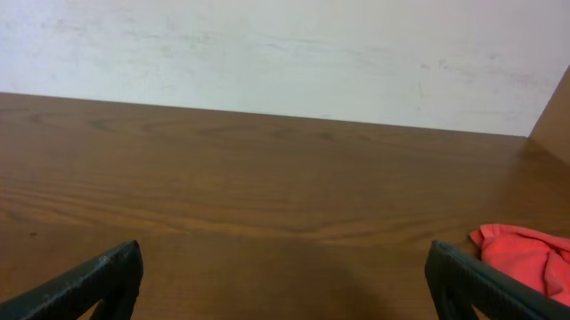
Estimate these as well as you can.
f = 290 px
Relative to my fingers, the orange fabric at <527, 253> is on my right.
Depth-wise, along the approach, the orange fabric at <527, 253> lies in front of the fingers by 16 centimetres.
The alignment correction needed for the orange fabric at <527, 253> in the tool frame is 26 centimetres to the right and 15 centimetres down.
